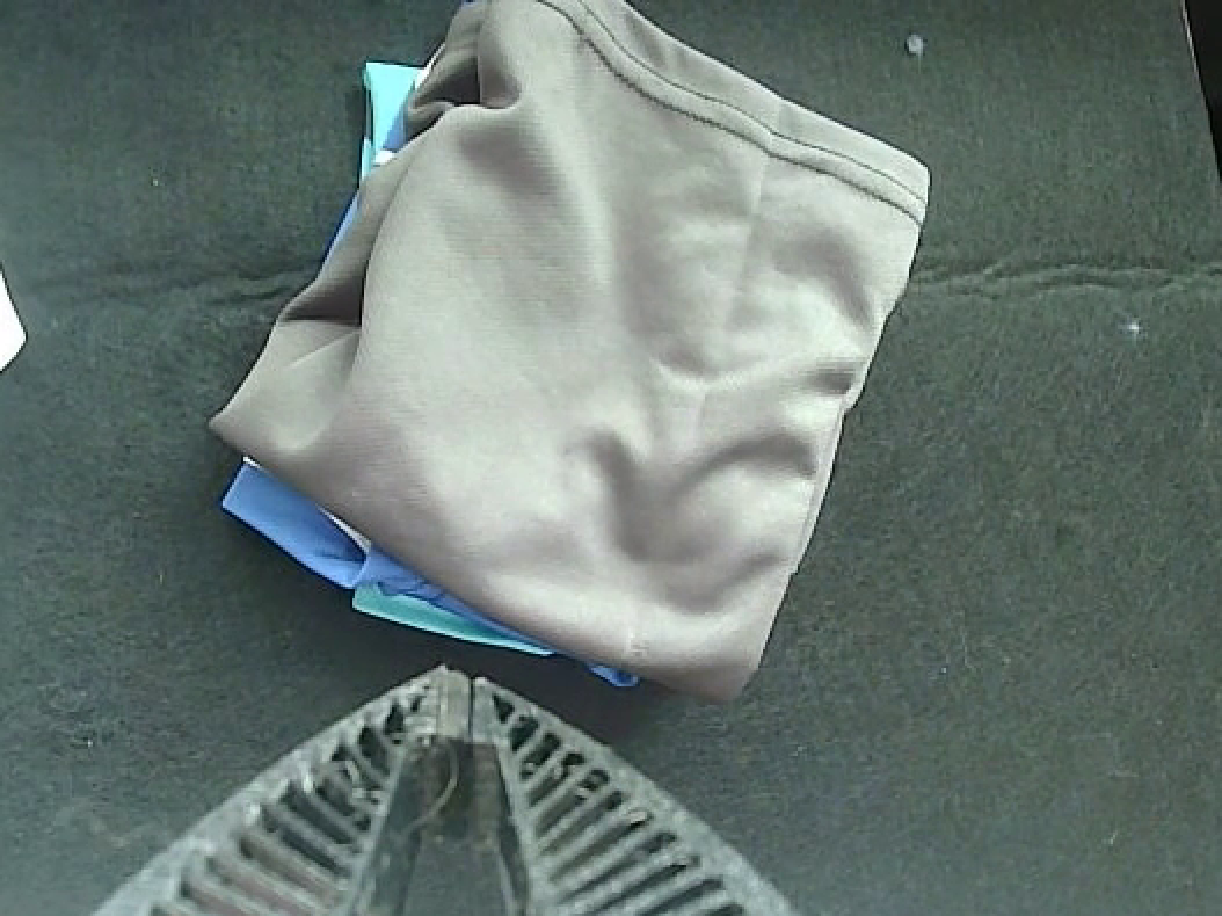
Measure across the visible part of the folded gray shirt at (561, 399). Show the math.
Physical span ≈ 17.1 cm
Opposite edges: (456, 595), (738, 75)
Apparent span = sqrt((738 - 456)^2 + (595 - 75)^2) = 592 px
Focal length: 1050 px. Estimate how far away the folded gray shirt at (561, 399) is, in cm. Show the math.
Distance = focal length * physical span / apparent span = 1050 * 17.1 / 592 = 30.3 cm
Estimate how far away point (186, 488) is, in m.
0.31
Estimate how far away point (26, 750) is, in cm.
28.8
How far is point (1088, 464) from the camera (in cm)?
41.9
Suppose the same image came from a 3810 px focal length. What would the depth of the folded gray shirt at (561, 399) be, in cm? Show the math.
Distance = focal length * physical span / apparent span = 3810 * 17.1 / 592 = 110.1 cm
